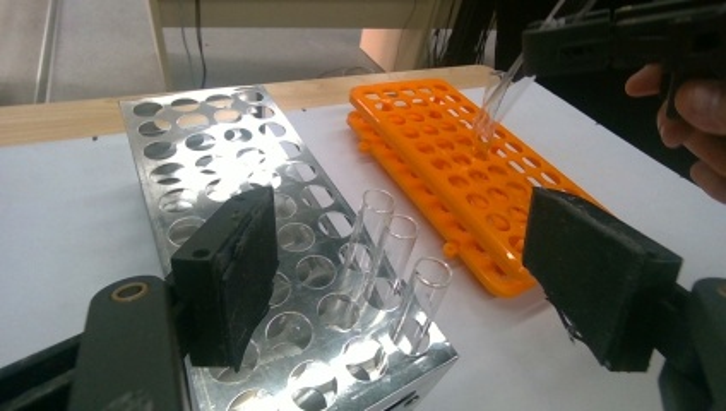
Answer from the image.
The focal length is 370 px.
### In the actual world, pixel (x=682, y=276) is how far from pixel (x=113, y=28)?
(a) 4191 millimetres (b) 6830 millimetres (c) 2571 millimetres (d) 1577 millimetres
c

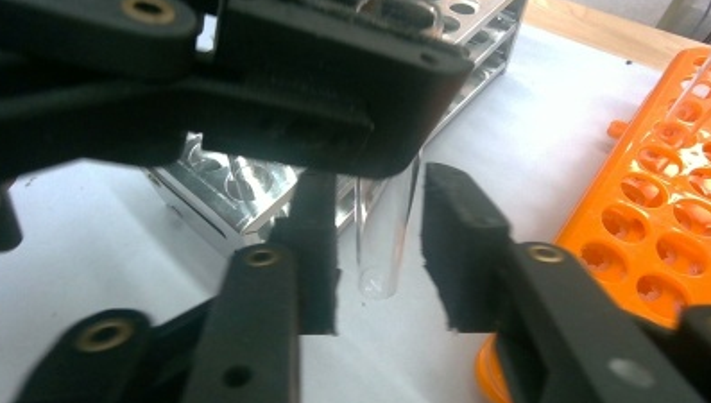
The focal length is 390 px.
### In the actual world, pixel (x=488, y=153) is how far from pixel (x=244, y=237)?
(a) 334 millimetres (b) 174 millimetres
b

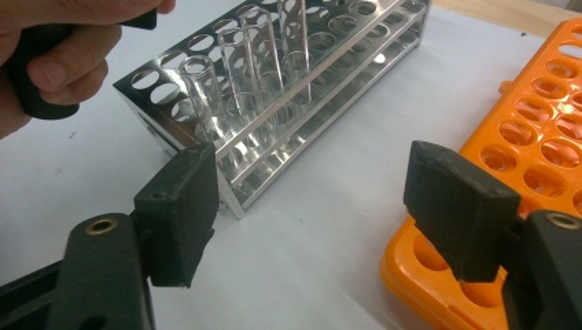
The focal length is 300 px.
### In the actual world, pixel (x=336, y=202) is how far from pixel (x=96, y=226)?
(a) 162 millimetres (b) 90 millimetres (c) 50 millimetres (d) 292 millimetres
a

